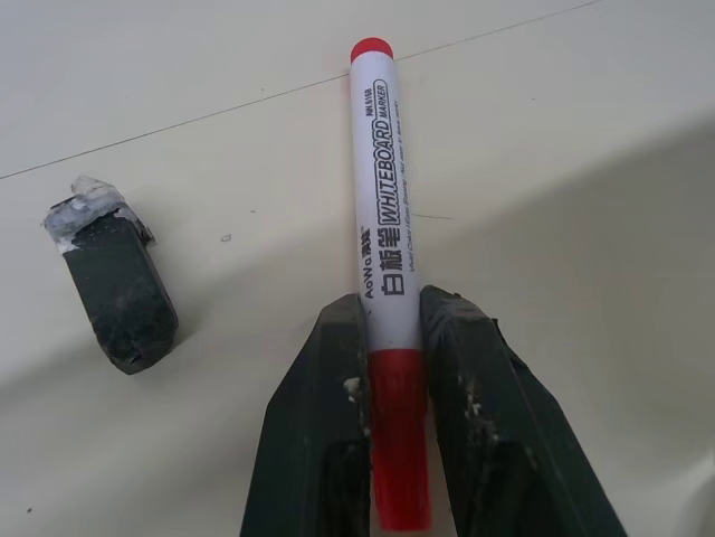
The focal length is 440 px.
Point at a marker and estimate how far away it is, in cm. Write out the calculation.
Position in the image: (388, 276)
Opposite edges: (361, 286), (417, 282)
Size in pixels = sqrt((417 - 361)^2 + (286 - 282)^2) = 56 px
Real size: about 1.3 cm
Depth = focal length * real size / size in pixels = 440 * 1.3 / 56 = 10.2 cm
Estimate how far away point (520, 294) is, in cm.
11.1
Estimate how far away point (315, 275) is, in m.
0.110
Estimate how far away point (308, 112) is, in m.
0.135
